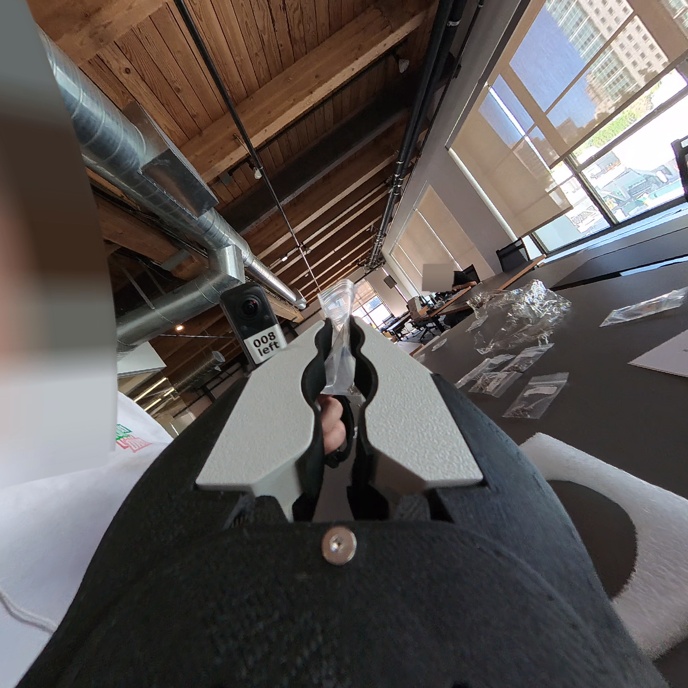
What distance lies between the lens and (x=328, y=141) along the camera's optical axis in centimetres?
362.0

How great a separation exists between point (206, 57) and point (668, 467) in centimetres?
232.6

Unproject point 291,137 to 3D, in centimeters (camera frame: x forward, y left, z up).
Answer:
(332.1, 60.4, 237.7)

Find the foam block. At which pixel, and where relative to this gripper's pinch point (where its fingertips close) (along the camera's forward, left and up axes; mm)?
(595, 480), offset (9, -143, -90)

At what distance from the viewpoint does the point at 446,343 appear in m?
0.718

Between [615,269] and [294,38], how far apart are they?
3.188 metres

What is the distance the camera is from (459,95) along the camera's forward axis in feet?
12.837

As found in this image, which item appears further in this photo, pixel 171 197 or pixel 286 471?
pixel 171 197

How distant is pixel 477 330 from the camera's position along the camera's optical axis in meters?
0.632

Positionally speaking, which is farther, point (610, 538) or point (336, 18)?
point (336, 18)

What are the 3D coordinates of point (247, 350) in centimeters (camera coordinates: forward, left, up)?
(30.0, 10.1, -0.7)

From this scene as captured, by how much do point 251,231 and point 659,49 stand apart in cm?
470.8

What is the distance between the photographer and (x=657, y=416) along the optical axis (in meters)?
0.182

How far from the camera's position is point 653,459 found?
0.527ft

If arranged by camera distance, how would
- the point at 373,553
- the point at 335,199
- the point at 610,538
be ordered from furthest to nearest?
the point at 335,199 > the point at 610,538 > the point at 373,553

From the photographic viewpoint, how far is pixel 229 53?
2.165m

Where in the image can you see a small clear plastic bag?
[338,346]

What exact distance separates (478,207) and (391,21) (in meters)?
3.119

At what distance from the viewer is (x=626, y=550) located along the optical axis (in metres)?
0.134
